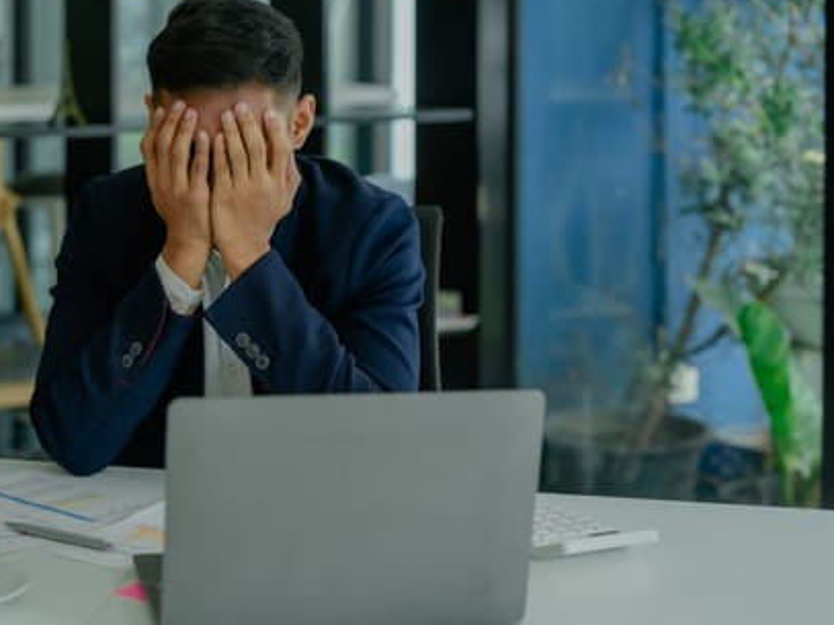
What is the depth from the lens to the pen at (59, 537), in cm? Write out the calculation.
Edges: (4, 524), (113, 546)
True size across the line of sight ≈ 12.0 cm
Size in pixels = √((113 − 4)² + (546 − 524)²) = 111 px
Focal length ≈ 2900 px
Distance = focal length × true size ÷ size in pixels = 2900 × 12.0 ÷ 111 = 313.5 cm
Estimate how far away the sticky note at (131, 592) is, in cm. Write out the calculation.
Edges: (117, 590), (146, 597)
True size across the line of sight ≈ 3.0 cm
Size in pixels = √((146 − 117)² + (597 − 590)²) = 30 px
Distance = focal length × true size ÷ size in pixels = 2900 × 3.0 ÷ 30 = 290.0 cm
